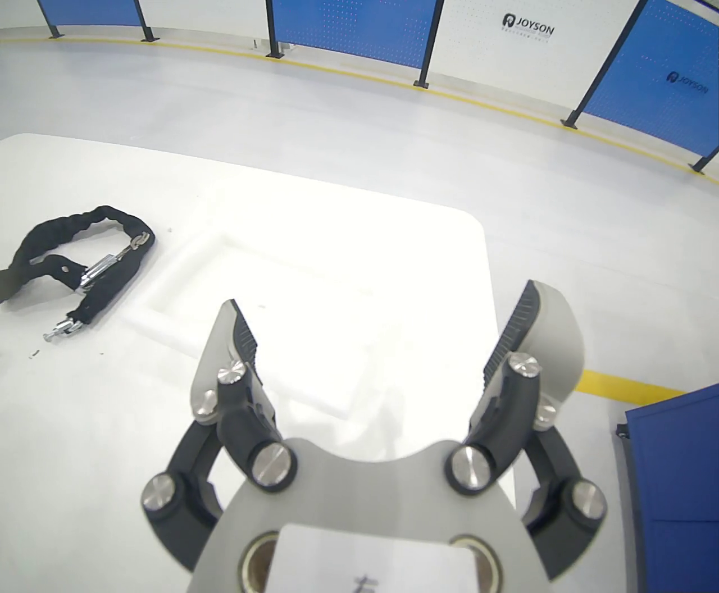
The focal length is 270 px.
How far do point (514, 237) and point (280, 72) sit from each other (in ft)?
8.178

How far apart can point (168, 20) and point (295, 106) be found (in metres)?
2.114

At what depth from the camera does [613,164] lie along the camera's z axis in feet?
7.097

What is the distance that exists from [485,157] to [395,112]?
0.824 metres

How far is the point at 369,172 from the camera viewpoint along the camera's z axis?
1674 mm

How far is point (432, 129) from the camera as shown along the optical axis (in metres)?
2.079

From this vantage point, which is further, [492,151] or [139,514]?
[492,151]

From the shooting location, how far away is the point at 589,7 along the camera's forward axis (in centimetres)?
173.4

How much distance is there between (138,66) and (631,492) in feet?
13.855

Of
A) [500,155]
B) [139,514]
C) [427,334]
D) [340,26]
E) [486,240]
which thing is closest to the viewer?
[139,514]

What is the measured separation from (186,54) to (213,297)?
347.3 centimetres

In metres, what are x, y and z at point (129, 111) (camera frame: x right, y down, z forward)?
(-1.681, -1.231, 1.743)

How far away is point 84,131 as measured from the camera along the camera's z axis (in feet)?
5.140

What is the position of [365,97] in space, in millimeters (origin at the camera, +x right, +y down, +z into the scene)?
(6, -1614, 2267)

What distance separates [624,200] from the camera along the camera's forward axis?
6.154 ft

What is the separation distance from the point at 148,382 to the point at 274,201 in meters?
0.310

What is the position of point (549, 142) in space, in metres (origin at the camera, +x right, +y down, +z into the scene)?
(1.565, -1.216, 2.231)

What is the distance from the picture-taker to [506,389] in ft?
0.236

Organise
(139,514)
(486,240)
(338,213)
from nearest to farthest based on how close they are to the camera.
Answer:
(139,514)
(338,213)
(486,240)

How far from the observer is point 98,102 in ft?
5.846

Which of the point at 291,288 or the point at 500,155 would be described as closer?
the point at 291,288

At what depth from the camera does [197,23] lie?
248.3 cm

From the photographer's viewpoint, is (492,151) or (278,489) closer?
(278,489)
